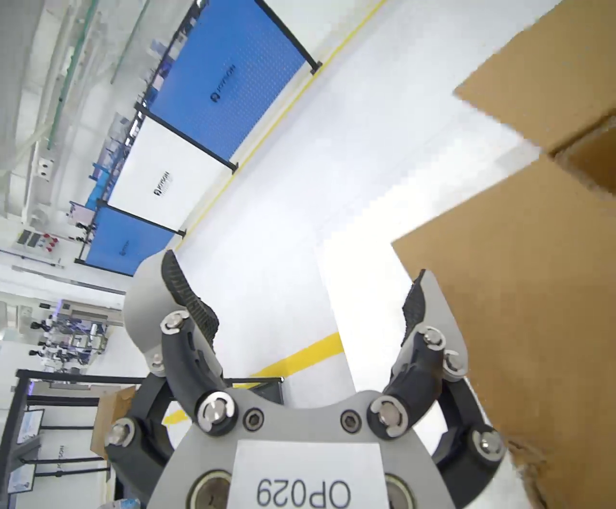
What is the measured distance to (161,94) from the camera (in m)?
2.093

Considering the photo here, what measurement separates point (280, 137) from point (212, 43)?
0.969 metres

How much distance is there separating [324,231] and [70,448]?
11.621 ft

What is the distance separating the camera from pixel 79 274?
2636 millimetres

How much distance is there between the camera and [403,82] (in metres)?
1.365

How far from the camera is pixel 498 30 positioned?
3.356 feet

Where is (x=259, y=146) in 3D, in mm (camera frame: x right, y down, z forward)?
(-433, -1255, 2514)

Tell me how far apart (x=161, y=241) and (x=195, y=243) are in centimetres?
82.4

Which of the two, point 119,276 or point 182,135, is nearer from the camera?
point 182,135

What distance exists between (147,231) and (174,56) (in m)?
2.101

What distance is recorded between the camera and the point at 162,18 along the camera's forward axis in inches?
104.98

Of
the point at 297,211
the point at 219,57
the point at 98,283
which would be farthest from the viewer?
the point at 98,283

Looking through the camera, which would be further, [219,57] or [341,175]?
[219,57]

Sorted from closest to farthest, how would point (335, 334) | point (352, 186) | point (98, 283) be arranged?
point (335, 334) → point (352, 186) → point (98, 283)

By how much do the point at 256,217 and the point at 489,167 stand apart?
1854 mm

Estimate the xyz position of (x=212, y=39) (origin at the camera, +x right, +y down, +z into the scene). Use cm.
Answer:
(-75.2, -192.8, 188.4)

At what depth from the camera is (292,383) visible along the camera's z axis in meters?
1.226

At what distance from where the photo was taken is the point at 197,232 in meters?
2.949

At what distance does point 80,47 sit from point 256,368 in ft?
16.041

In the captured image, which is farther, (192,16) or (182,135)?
(182,135)

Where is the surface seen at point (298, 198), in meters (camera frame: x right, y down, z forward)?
(-0.002, -0.458, 1.706)

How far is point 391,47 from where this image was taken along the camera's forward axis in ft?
5.071

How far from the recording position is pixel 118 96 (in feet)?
10.910
